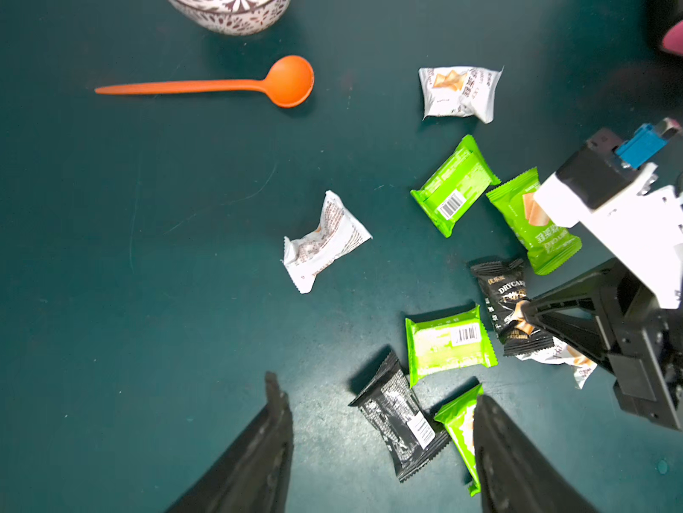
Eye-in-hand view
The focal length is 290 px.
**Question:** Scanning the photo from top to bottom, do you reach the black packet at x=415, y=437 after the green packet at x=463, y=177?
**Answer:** yes

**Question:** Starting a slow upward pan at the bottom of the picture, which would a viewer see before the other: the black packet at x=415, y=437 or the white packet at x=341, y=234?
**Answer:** the black packet

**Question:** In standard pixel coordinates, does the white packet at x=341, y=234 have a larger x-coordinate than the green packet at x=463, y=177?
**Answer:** no

